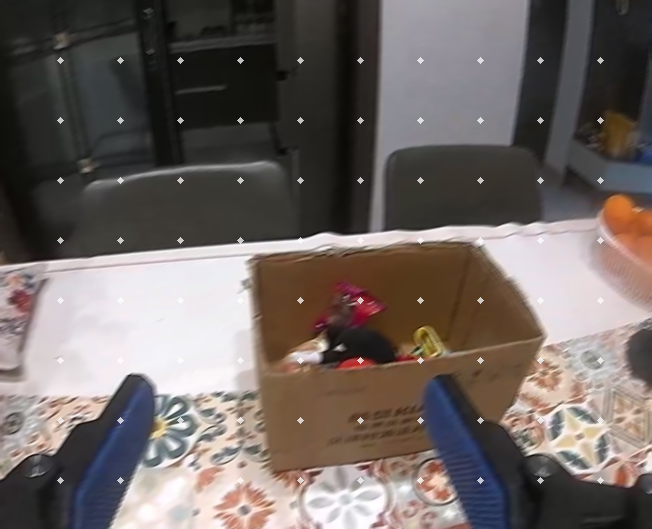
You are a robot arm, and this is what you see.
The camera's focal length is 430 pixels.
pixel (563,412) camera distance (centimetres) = 42.9
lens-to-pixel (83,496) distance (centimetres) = 6.7
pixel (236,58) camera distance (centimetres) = 296.5
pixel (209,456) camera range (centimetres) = 38.4
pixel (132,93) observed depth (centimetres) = 135.3
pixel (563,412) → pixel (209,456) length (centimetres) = 40.3
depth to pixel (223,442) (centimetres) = 39.9
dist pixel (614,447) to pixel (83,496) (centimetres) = 52.6
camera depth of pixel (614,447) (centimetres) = 38.0
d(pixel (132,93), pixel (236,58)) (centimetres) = 187.8
